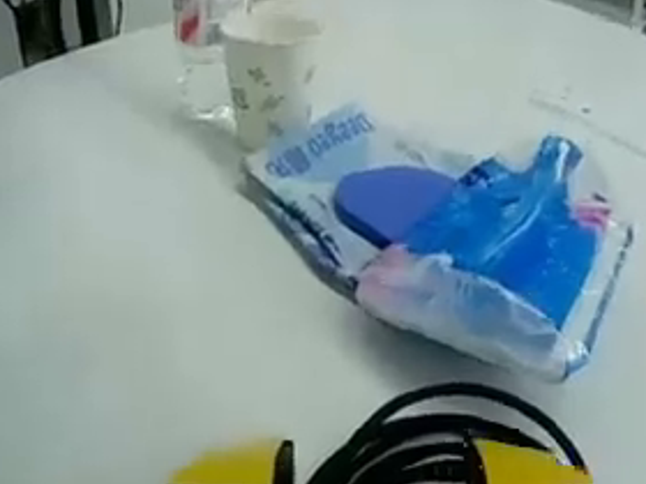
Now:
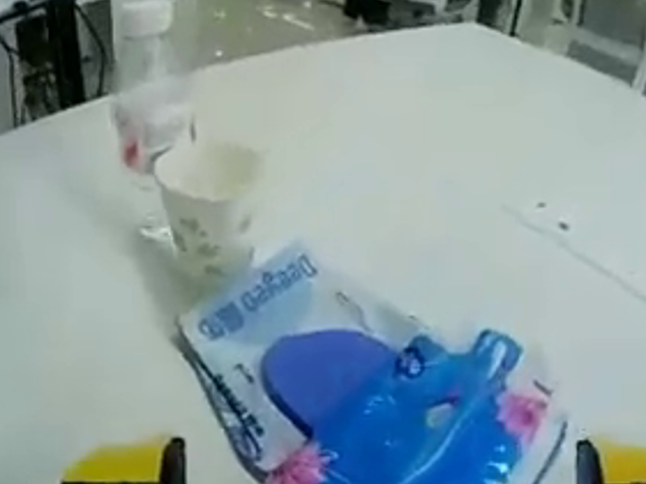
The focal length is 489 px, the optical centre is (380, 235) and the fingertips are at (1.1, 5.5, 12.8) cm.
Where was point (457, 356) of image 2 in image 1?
[520, 173]
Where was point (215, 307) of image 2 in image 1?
[281, 151]
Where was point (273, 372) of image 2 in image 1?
[345, 200]
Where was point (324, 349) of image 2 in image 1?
[392, 181]
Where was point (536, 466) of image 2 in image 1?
[611, 258]
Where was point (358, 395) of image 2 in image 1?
[431, 209]
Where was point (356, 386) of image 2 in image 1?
[427, 206]
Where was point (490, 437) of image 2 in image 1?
[565, 230]
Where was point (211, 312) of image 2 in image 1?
[277, 155]
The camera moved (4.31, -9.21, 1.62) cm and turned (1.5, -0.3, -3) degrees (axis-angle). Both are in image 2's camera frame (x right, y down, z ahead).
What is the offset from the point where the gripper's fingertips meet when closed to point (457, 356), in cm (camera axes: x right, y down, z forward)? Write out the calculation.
Same point in image 1: (520, 173)
Lens distortion: small
Without the rotation = (520, 173) rotated by (-1.5, 0.3, 3) degrees = (525, 193)
Shift in y = 193 - 356 = -163 px
Pixels from centre = 193 - 235 = -42 px
Depth = (focal length × move down - pixels from centre × move ahead) / shift = (489 × (-9.21) - (-42) × 1.62) / (-163) = (-4503.69 - (-68.04)) / (-163) = -4435.65 / (-163) = 27.2 cm
Right of the camera ≈ 4.4 cm
Down from the camera ≈ 6.9 cm
From the fingertips = (right, down, depth) - fingertips = (4.4, 6.9, 27.2) - (1.1, 5.5, 12.8) = (3.3, 1.4, 14.4) cm
Would the fingertips close on that exact spot? no
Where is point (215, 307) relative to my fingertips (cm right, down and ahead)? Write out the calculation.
Same point in image 1: (281, 151)
Lens distortion: small
Without the rotation = (281, 151) rotated by (-1.5, 0.3, 3) degrees = (288, 159)
Shift in y = 159 - 307 = -148 px
Pixels from centre = 159 - 235 = -76 px
Depth = (focal length × move down - pixels from centre × move ahead) / shift = (489 × (-9.21) - (-76) × 1.62) / (-148) = (-4503.69 - (-123.12)) / (-148) = -4380.57 / (-148) = 29.6 cm
Right of the camera ≈ -10.5 cm
Down from the camera ≈ 4.6 cm
From the fingertips = (right, down, depth) - fingertips = (-10.5, 4.6, 29.6) - (1.1, 5.5, 12.8) = (-11.6, -0.9, 16.8) cm
Would the fingertips close on that exact spot? no
